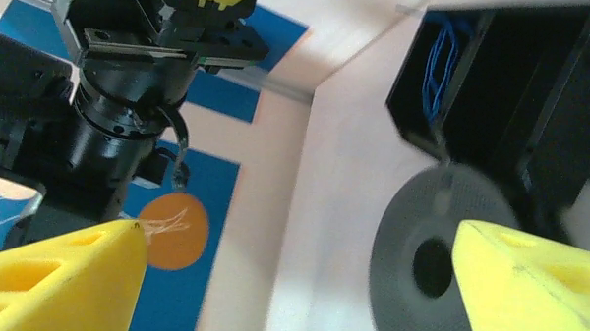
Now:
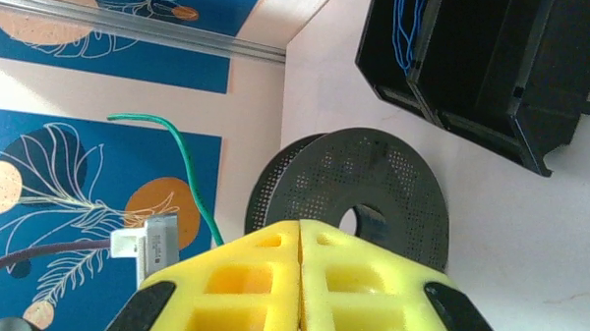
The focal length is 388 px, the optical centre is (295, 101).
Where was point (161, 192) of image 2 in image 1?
[176, 206]
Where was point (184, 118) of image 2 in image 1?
[209, 139]
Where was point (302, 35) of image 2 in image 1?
[331, 81]
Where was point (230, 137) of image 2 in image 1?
[248, 166]
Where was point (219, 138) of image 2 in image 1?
[238, 166]
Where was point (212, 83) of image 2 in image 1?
[241, 112]
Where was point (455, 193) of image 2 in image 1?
hidden
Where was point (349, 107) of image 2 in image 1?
[371, 149]
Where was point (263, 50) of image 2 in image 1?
[292, 89]
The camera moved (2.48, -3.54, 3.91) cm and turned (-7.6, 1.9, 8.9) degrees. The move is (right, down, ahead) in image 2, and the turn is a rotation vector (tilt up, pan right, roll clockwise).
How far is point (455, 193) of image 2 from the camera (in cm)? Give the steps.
Same point in image 1: hidden, so can't triangulate
Estimated depth: about 39.6 cm
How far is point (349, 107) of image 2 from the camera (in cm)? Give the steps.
Same point in image 1: (371, 149)
Lens distortion: small
Corrected for the turn = (371, 149) rotated by (7.6, -1.9, -8.9) degrees = (360, 86)
Disparity in y = 86 - 107 = -21 px
Pixels from centre = 86 - 101 = -15 px
Depth = (focal length * move down - pixels from centre * move ahead) / disparity = (388 * (-3.54) - (-15) * 3.91) / (-21) = (-1373.52 - (-58.65)) / (-21) = -1314.87 / (-21) = 62.6 cm
